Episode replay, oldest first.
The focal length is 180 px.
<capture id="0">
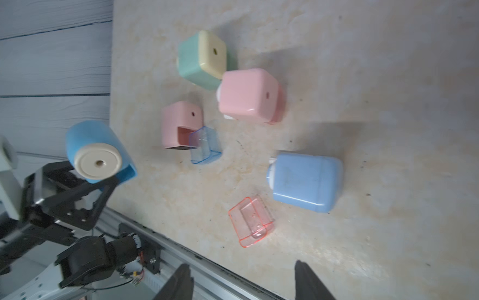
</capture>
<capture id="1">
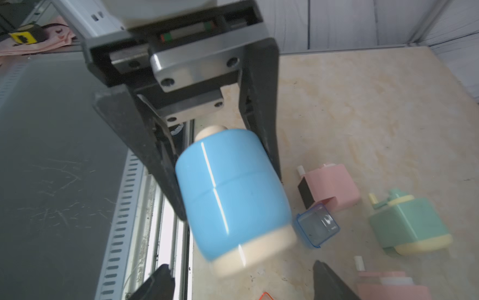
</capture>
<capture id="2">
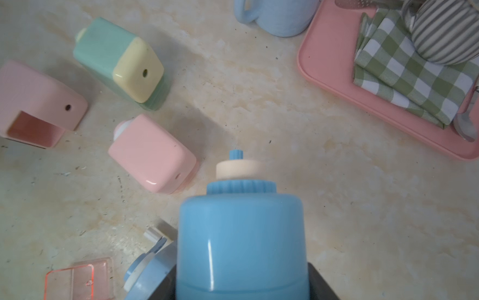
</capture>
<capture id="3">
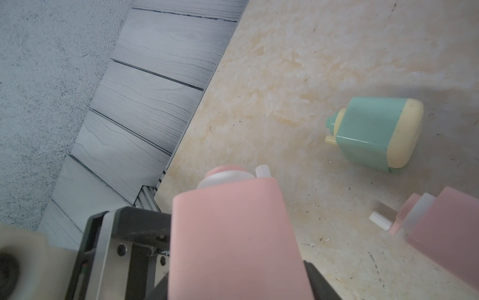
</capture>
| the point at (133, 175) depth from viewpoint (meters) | 0.607 |
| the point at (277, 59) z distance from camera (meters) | 0.405 |
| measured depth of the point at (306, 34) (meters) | 0.376 |
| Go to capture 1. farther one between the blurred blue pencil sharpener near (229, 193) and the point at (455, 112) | point at (455, 112) |
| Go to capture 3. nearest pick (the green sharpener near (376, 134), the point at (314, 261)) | green sharpener near (376, 134) |
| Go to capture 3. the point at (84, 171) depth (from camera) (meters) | 0.604 |
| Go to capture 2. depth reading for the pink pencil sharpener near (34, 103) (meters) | 0.210 |
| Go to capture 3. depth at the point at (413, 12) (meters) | 0.263 |
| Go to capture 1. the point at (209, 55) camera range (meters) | 0.100 |
